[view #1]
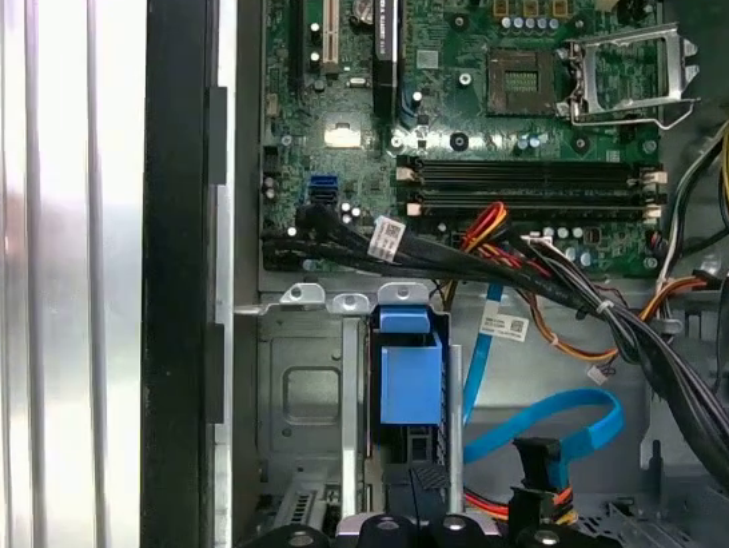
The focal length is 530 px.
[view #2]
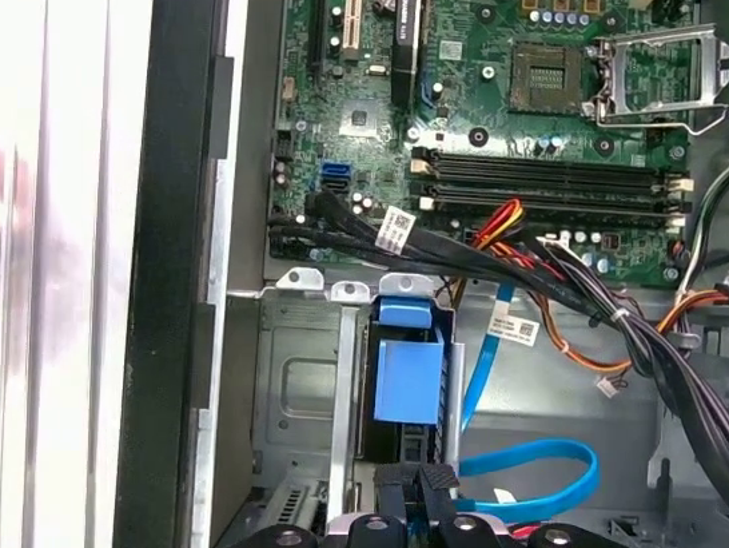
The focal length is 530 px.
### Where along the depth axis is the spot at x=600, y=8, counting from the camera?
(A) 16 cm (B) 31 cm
(B) 31 cm

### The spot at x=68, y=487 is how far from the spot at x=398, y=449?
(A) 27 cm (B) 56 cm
(A) 27 cm

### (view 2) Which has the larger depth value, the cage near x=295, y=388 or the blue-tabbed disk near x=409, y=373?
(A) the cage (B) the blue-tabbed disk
(A) the cage

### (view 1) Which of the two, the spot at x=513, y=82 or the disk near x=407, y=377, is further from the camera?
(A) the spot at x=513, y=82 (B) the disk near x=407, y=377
(A) the spot at x=513, y=82

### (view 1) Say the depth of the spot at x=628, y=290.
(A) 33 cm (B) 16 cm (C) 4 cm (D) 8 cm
(A) 33 cm

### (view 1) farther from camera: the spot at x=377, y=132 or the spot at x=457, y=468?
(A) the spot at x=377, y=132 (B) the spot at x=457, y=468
(A) the spot at x=377, y=132

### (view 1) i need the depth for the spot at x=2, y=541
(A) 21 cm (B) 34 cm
(B) 34 cm

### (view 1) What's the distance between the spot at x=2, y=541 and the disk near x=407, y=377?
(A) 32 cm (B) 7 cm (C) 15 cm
(A) 32 cm

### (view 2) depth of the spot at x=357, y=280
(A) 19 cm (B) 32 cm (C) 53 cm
(B) 32 cm

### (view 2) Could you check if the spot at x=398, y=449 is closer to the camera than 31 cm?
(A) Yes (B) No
(A) Yes

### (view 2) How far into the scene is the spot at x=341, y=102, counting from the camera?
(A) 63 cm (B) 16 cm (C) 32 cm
(C) 32 cm

